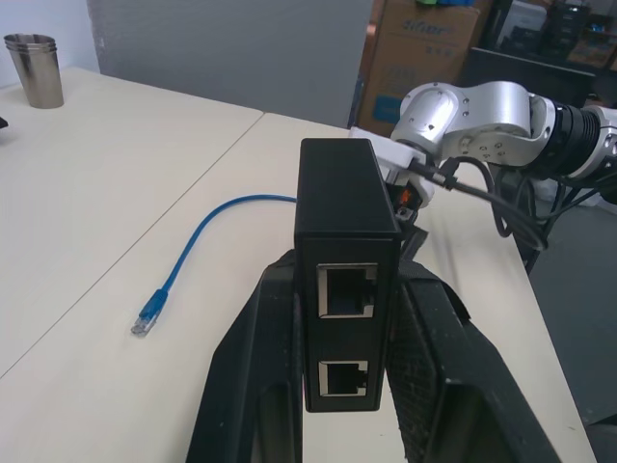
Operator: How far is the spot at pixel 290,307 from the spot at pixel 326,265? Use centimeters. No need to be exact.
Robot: 1cm
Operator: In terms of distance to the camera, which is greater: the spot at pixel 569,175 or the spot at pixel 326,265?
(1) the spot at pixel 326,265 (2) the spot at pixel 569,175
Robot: 2
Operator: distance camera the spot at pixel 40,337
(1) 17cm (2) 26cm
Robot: 2
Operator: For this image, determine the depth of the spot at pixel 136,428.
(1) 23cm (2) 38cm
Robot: 1
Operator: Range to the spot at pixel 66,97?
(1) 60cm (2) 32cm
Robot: 1
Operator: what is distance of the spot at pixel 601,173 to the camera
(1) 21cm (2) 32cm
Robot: 2
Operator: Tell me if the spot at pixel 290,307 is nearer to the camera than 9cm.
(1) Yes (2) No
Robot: 1
